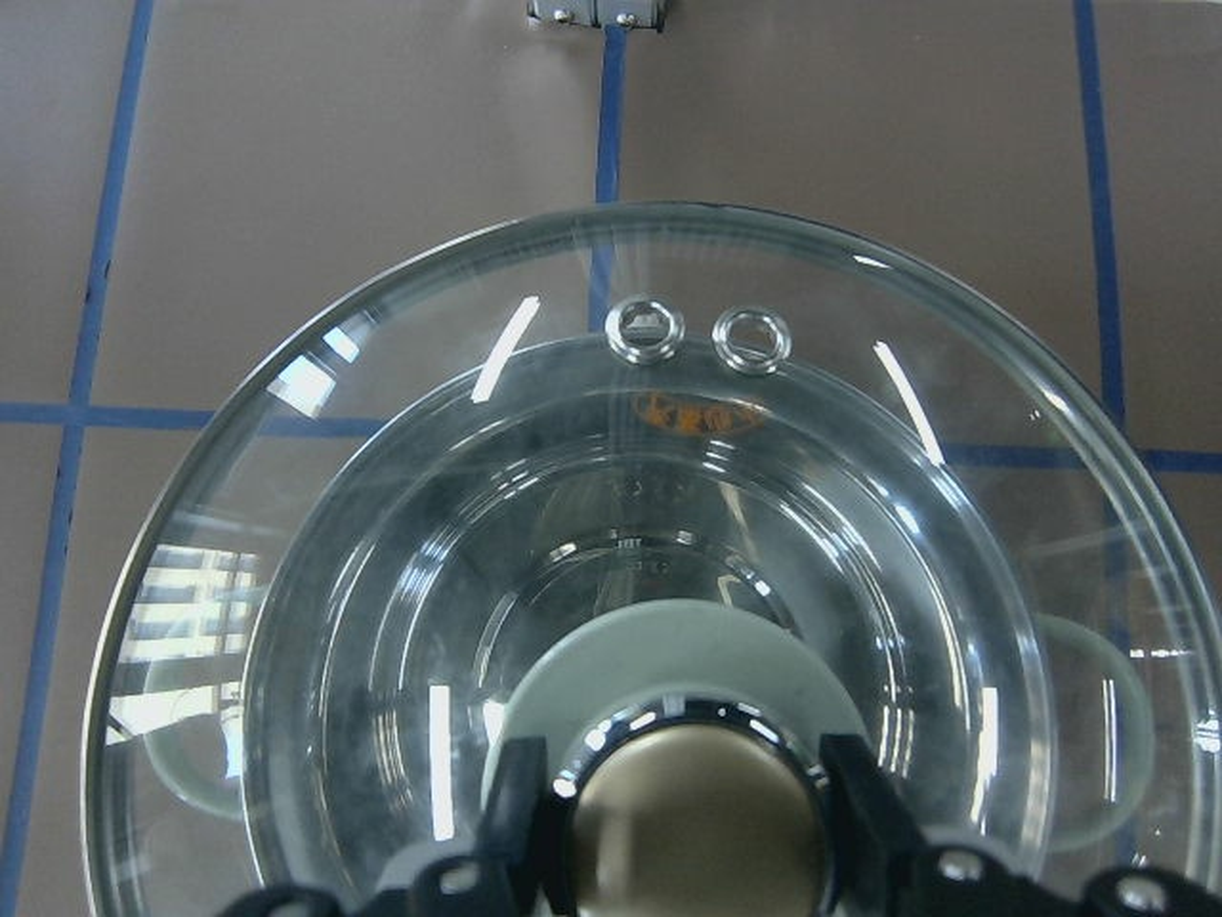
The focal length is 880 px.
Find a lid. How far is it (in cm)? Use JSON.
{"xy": [583, 421], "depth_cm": 21.6}
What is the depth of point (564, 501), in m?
0.219
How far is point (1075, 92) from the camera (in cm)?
43.5
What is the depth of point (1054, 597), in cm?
20.3
